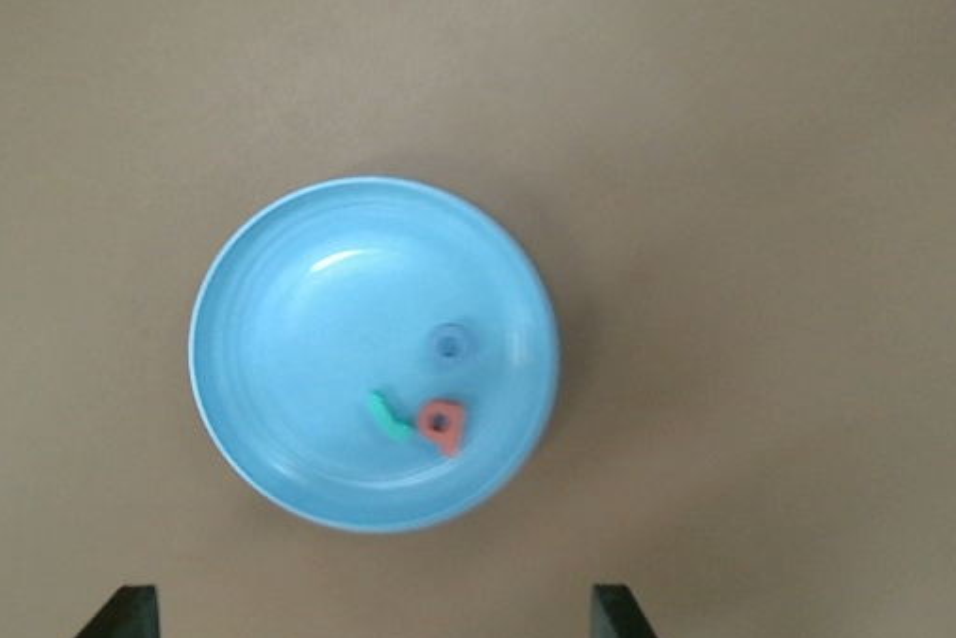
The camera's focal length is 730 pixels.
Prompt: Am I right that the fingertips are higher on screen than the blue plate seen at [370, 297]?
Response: no

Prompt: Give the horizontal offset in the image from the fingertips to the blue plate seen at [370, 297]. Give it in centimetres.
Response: left: 2.0 centimetres

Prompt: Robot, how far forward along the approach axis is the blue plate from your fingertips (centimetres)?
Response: 24.1 centimetres

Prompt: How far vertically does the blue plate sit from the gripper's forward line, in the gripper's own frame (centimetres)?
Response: up: 5.6 centimetres

